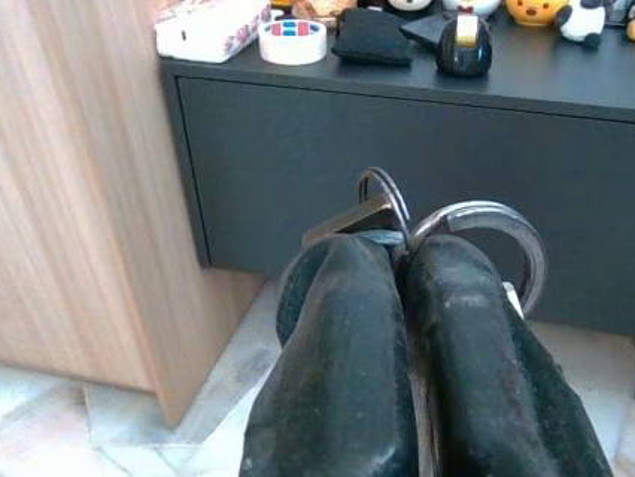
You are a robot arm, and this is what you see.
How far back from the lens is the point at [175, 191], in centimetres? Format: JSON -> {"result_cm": 90.9}
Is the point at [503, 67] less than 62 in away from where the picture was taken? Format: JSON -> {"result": true}
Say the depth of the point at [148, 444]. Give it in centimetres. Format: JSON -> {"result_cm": 99.0}
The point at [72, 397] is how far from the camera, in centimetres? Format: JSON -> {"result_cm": 108.2}
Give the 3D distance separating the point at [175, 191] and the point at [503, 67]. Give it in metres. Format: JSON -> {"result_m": 0.499}
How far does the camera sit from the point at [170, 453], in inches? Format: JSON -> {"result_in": 38.2}
